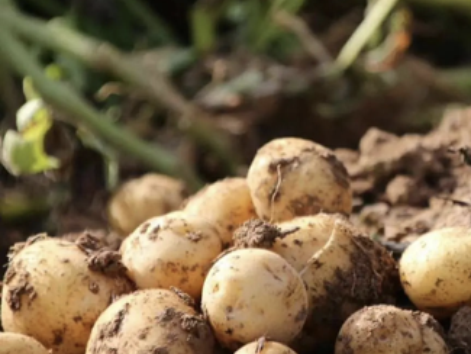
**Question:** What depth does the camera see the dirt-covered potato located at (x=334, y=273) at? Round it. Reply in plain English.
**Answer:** Measured from the camera, the dirt-covered potato located at (x=334, y=273) is 73 cm away.

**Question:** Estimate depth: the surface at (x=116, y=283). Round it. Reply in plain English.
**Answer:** From the lens, the surface at (x=116, y=283) is about 73 cm away.

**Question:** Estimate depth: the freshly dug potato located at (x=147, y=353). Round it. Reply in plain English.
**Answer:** The range from the camera to the freshly dug potato located at (x=147, y=353) is 68 cm.

